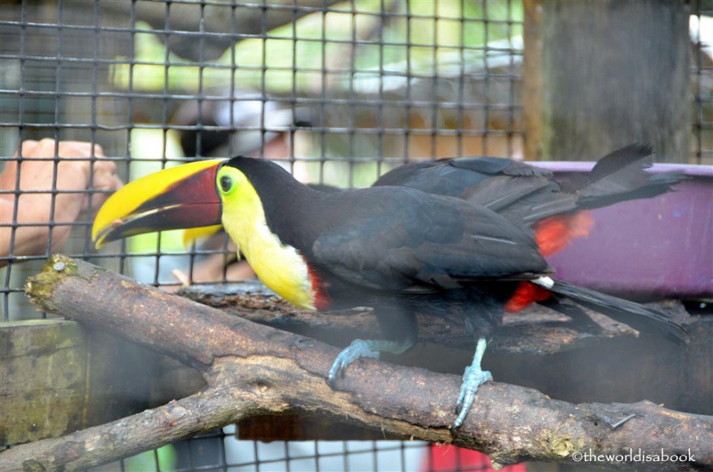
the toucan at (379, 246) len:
52 cm
